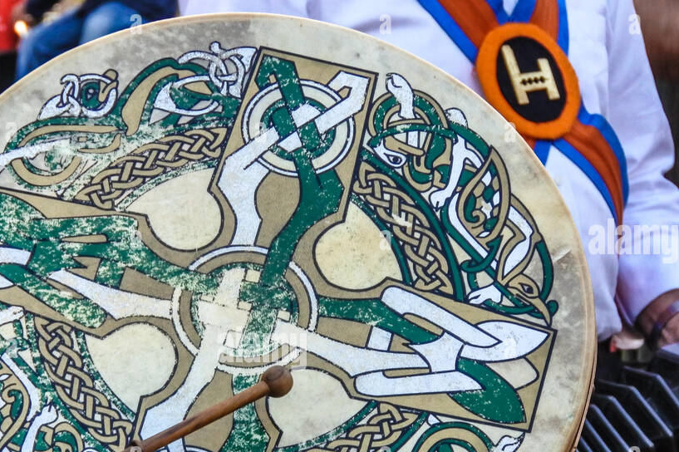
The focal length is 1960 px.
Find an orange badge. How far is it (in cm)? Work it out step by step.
Position in the image: (528, 80)
Opposite edges: (494, 28), (565, 134)
Span in the image = √((565 - 494)² + (134 - 28)²) = 128 px
Physical span ≈ 9.6 cm
Depth = focal length · physical span / span in the image = 1960 · 9.6 / 128 = 147.0 cm
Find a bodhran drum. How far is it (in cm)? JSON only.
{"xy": [244, 279], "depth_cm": 127.3}
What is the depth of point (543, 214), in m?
1.301
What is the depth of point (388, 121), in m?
1.306
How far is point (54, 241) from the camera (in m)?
1.269
